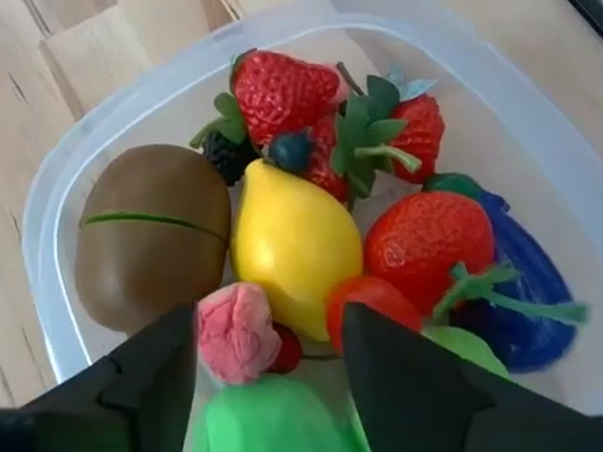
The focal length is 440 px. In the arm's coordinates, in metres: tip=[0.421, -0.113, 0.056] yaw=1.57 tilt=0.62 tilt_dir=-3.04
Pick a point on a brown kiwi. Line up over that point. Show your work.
Brown kiwi: pixel (151, 237)
Going straight down, the gripper lands at: (278, 331)
Offset right in the image ≈ -0.037 m
Offset up in the image ≈ 0.026 m
Image right, in the arm's axes = (cos(yaw), sin(yaw)) = (cos(1.57), sin(1.57)) = (0.001, 1.000)
Image up, in the arm's axes = (-sin(yaw), cos(yaw)) = (-1.000, 0.001)
Move = offset right × image right + offset up × image up = -0.037 × (0.001, 1.000) + 0.026 × (-1.000, 0.001) = (-0.026, -0.037) m
Goal = tip + move = (0.421, -0.113) + (-0.026, -0.037) = (0.395, -0.150) m
Distance to move = √((-0.026)² + (-0.037)²) = 0.045 m
Lined up before moving (within 0.02 m)? 0.045 ≥ 0.02, so no
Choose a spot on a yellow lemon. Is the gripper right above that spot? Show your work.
Yellow lemon: pixel (297, 244)
Going straight down, the gripper lands at: (278, 331)
Offset right in the image ≈ 0.006 m
Offset up in the image ≈ 0.025 m
Image right, in the arm's axes = (cos(yaw), sin(yaw)) = (cos(1.57), sin(1.57)) = (0.001, 1.000)
Image up, in the arm's axes = (-sin(yaw), cos(yaw)) = (-1.000, 0.001)
Move = offset right × image right + offset up × image up = 0.006 × (0.001, 1.000) + 0.025 × (-1.000, 0.001) = (-0.025, 0.006) m
Goal = tip + move = (0.421, -0.113) + (-0.025, 0.006) = (0.396, -0.107) m
Distance to move = √((-0.025)² + 0.006²) = 0.026 m
Lined up (within 0.02 m)? 0.026 ≥ 0.02, so no
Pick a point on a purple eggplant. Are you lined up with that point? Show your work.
Purple eggplant: pixel (520, 271)
Going straight down, the gripper lands at: (278, 331)
Offset right in the image ≈ 0.074 m
Offset up in the image ≈ 0.018 m
Image right, in the arm's axes = (cos(yaw), sin(yaw)) = (cos(1.57), sin(1.57)) = (0.001, 1.000)
Image up, in the arm's axes = (-sin(yaw), cos(yaw)) = (-1.000, 0.001)
Move = offset right × image right + offset up × image up = 0.074 × (0.001, 1.000) + 0.018 × (-1.000, 0.001) = (-0.018, 0.074) m
Goal = tip + move = (0.421, -0.113) + (-0.018, 0.074) = (0.403, -0.039) m
Distance to move = √((-0.018)² + 0.074²) = 0.076 m
Lined up (within 0.02 m)? 0.076 ≥ 0.02, so no
